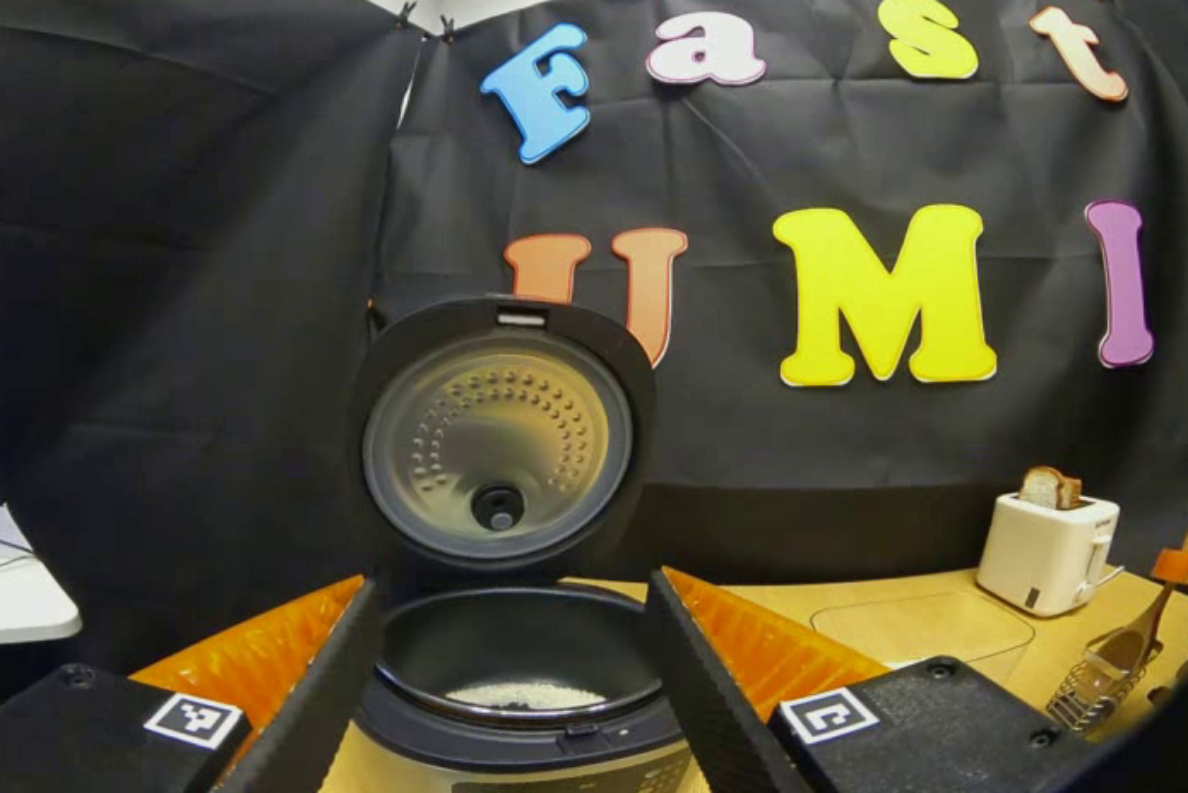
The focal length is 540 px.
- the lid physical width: 20.7 centimeters
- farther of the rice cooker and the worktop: The worktop
